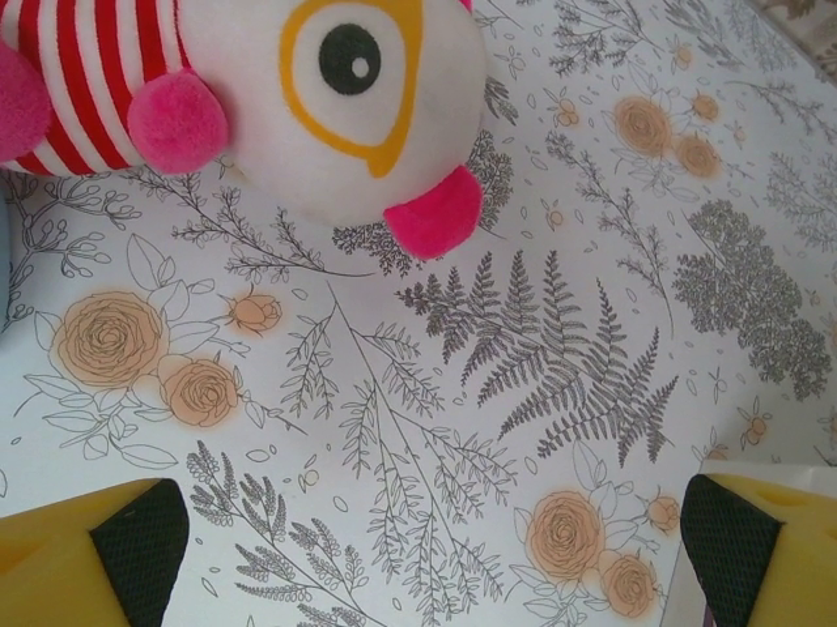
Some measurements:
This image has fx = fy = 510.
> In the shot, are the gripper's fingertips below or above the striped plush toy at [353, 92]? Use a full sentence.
The gripper's fingertips appear below the striped plush toy at [353, 92] in the shot.
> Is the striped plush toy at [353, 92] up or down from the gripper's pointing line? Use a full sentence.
For pointing at the striped plush toy at [353, 92], the required vertical shift in the tool frame is up.
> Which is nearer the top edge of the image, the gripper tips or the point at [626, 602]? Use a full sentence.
The gripper tips are nearer the top of the image than the point at [626, 602].
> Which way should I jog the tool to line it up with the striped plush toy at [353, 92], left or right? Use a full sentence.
To reach the striped plush toy at [353, 92], the hand has to go left.
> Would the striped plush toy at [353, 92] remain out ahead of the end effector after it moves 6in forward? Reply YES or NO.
NO.
